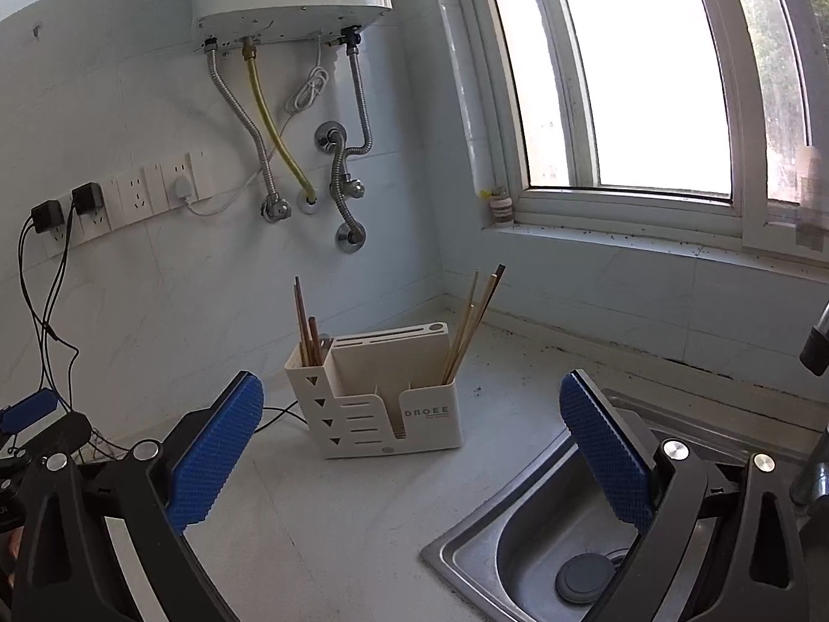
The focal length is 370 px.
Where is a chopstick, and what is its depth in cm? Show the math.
Position in the image: (497, 276)
Opposite edges: (443, 382), (498, 265)
Apparent span = √((498 − 443)² + (382 − 265)²) = 129 px
Real span ≈ 16.5 cm
Distance = focal length × real span ÷ apparent span = 370 × 16.5 ÷ 129 = 47.3 cm
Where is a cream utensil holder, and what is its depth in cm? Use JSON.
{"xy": [370, 401], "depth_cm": 44.9}
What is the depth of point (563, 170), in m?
0.662
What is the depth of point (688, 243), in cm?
45.4
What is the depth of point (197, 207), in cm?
56.3
